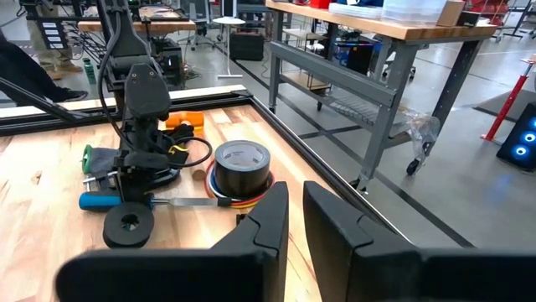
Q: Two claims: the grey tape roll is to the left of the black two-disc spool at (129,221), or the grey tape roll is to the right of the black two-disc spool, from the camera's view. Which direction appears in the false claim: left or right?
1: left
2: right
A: 1
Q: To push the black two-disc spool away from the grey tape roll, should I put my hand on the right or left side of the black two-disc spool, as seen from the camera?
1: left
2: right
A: 2
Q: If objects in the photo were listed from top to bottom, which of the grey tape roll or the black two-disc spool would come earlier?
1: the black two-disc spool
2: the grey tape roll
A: 2
